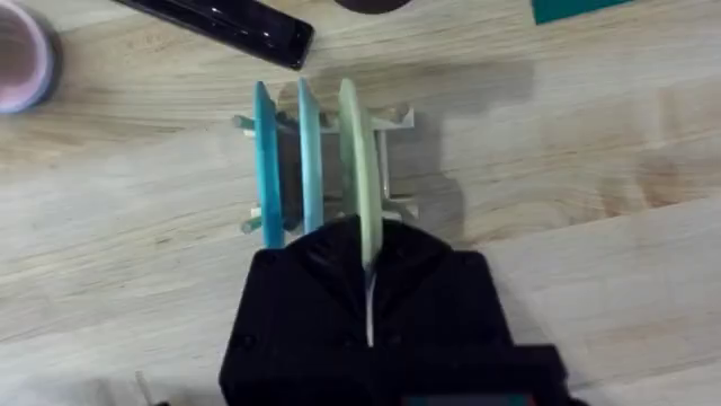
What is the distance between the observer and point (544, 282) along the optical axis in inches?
13.00

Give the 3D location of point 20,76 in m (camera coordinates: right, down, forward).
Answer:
(-0.250, -0.088, 0.299)

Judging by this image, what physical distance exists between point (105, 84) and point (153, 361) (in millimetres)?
225

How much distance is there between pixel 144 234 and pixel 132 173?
49 millimetres

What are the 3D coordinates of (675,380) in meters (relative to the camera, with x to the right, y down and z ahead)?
(0.254, 0.150, 0.337)

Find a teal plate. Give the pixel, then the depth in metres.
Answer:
(267, 164), 0.216 metres

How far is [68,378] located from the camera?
33.9 centimetres

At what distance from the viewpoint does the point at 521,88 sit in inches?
12.48

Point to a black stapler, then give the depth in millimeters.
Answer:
(220,20), 303 millimeters

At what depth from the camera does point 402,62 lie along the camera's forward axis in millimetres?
316

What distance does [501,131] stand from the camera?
32.0cm

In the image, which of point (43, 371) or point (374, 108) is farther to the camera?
point (43, 371)

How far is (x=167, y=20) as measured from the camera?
1.020ft

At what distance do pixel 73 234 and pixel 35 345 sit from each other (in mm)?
99

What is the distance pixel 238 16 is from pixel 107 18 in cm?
10.5

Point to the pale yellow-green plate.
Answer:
(355, 158)

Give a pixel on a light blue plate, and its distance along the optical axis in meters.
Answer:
[309, 152], 0.214 meters

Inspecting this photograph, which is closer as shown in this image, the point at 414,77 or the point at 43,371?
the point at 414,77

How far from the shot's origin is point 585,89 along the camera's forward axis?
12.48 inches

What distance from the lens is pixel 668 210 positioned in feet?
1.07

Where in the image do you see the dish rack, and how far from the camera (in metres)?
[393, 118], 0.304 metres
